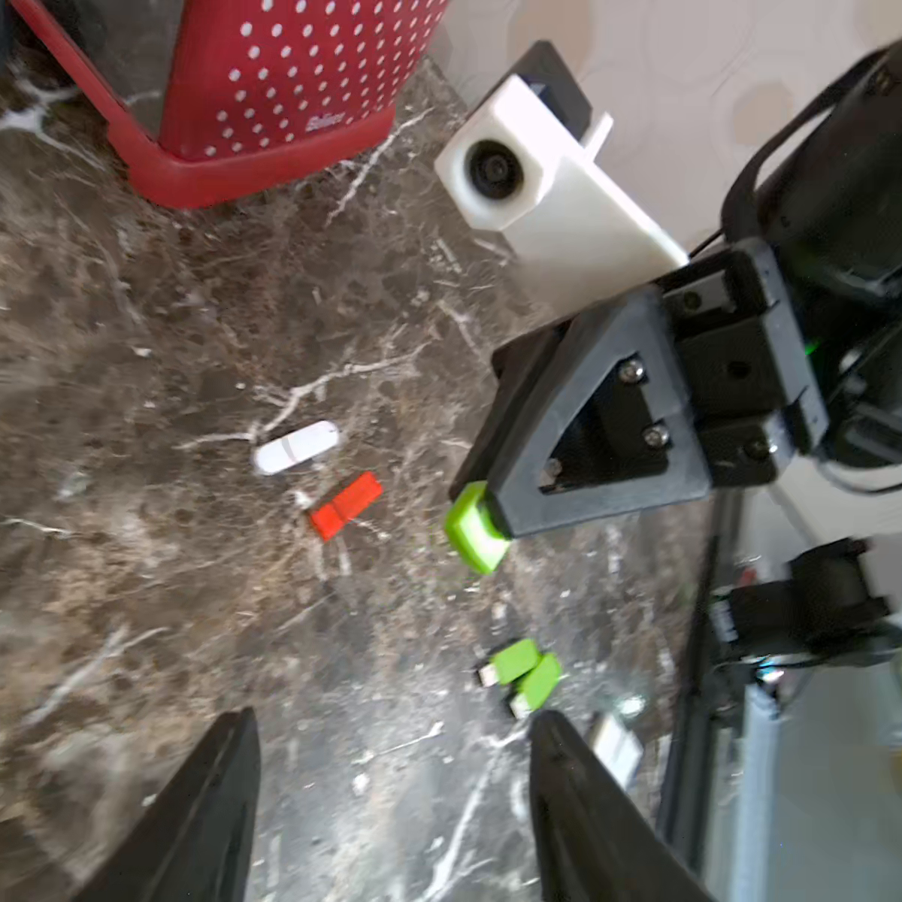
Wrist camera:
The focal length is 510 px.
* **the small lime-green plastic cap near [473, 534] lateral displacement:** Right by 23 millimetres
